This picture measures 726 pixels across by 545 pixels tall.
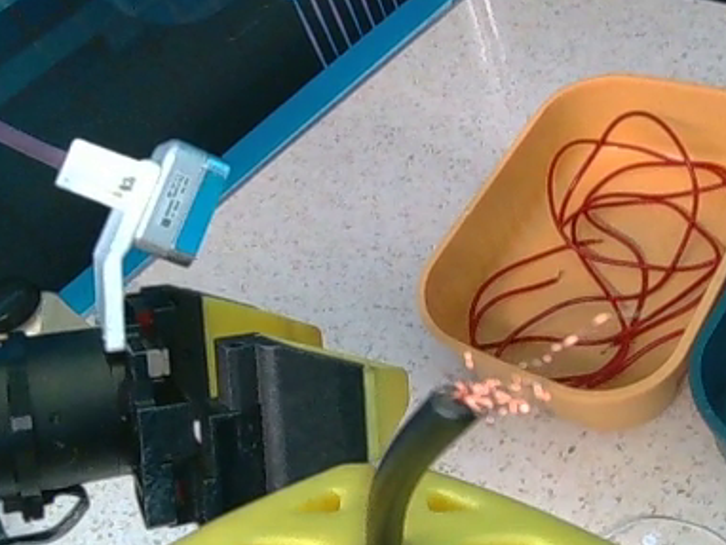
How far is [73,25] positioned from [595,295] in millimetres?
461

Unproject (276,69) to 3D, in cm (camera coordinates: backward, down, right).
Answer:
(-74.9, -20.7, -8.8)

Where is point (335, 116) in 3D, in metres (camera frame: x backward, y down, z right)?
(-0.711, -0.150, -0.026)

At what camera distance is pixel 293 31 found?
0.740m

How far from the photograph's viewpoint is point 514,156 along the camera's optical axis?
50.5cm

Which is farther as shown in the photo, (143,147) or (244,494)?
(143,147)

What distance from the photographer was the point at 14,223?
2.125ft

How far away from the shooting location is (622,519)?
402 millimetres

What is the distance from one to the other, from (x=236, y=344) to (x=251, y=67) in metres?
0.545

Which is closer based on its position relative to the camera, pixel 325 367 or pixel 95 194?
pixel 325 367

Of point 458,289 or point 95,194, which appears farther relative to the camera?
point 458,289

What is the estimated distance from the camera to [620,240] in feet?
1.621

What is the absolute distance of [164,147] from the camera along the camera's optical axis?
26.5cm

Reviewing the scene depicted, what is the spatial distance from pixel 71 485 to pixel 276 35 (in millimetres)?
558

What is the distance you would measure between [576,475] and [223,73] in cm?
49.2

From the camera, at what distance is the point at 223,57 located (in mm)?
703

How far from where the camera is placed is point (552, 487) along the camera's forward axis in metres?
0.425

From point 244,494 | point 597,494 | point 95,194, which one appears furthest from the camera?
point 597,494

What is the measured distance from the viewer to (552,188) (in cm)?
54.2

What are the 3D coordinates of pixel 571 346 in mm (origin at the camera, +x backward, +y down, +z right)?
(-467, 46, 130)

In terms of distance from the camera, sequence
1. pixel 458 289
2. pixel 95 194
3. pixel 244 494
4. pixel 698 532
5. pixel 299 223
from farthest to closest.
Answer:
pixel 299 223 > pixel 458 289 > pixel 698 532 > pixel 95 194 > pixel 244 494

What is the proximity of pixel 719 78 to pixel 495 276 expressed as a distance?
251mm

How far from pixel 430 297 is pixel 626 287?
13.1 centimetres
